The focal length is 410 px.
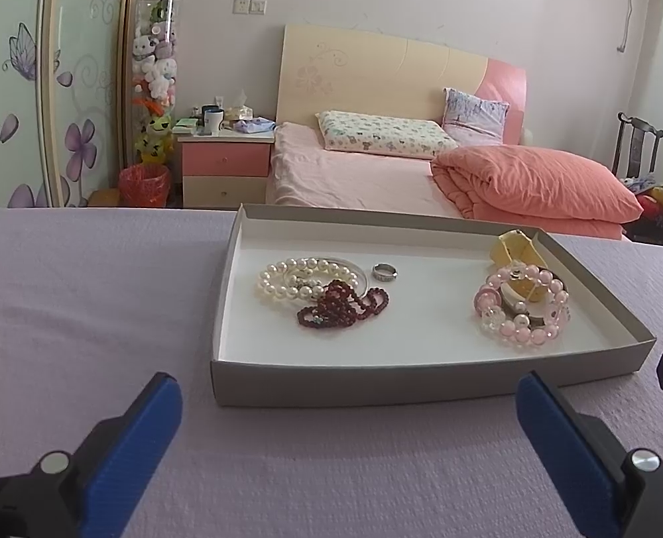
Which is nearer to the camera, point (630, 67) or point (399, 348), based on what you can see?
point (399, 348)

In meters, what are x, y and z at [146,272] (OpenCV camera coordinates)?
(-0.154, 0.003, 0.316)

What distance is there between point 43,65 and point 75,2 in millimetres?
356

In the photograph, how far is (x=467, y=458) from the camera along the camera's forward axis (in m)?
0.20

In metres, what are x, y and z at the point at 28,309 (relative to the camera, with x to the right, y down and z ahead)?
(-0.235, 0.032, 0.251)

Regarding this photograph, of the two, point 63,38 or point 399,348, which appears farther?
point 63,38

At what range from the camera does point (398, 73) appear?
6.707 feet

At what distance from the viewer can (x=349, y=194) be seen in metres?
1.37

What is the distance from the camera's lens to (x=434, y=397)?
0.747 ft

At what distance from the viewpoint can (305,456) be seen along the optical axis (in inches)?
7.61

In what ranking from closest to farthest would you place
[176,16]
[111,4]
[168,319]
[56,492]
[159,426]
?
[56,492] < [159,426] < [168,319] < [111,4] < [176,16]

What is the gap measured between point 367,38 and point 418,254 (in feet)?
6.48

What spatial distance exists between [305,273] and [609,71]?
3160 mm

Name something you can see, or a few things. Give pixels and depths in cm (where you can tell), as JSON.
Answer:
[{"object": "white pearl bracelet", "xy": [286, 276]}, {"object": "pink bed", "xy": [406, 170], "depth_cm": 167.1}, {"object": "pink bead bracelet", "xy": [518, 326]}, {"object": "lilac cloth", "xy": [21, 336], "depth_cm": 22.7}, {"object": "pink nightstand", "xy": [225, 163], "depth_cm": 188.2}, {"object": "cream yellow watch", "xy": [518, 246], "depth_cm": 38.5}]

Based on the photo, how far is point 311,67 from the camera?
1.97 meters

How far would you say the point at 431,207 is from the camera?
1370 millimetres

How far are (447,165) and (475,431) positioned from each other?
1.43 meters

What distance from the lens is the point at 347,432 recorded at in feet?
0.69
